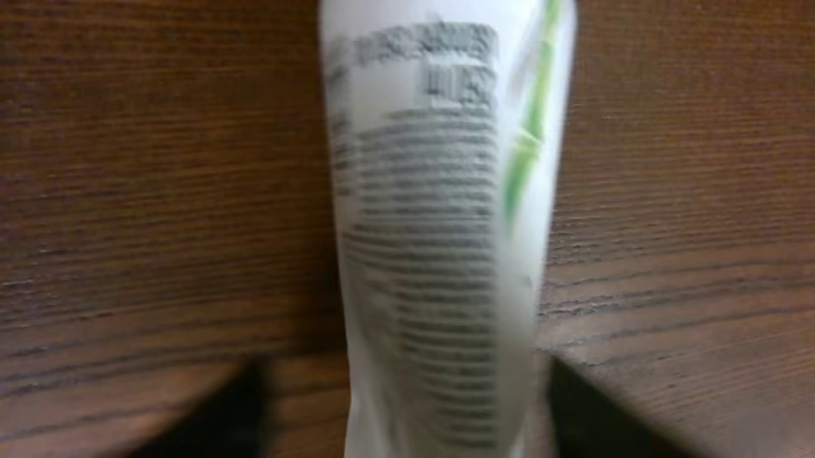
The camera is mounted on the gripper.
Prompt: how much distance between gripper fingers and the tube
Response: 6.7 centimeters

